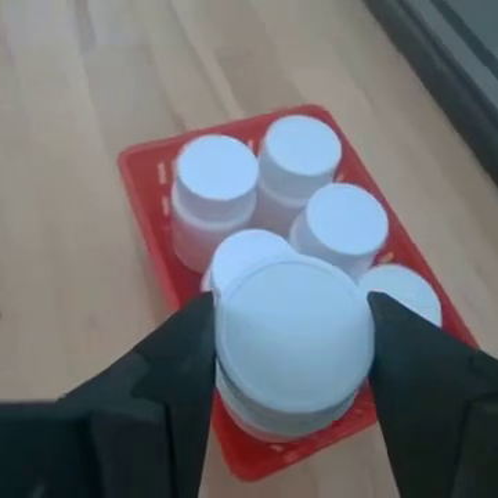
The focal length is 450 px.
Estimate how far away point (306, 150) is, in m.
0.20
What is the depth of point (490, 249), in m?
0.28
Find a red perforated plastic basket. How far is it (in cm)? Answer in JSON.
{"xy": [257, 458], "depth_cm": 15.7}
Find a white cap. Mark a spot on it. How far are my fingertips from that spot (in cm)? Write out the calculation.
Where the fingertips would meet: at (286, 325), depth ~ 10.9 cm
White cap: at (389, 278), depth ~ 17.9 cm
Ahead = object depth - fingertip depth = 17.9 - 10.9 = 7.0 cm
Right of the fingertips ~ 4.8 cm
Down from the fingertips ~ -0.7 cm
Distance = sqrt(ahead**2 + right**2 + down**2) = sqrt(7.0**2 + 4.8**2 + (-0.7)**2) = 8.5 cm
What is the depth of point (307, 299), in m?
0.10
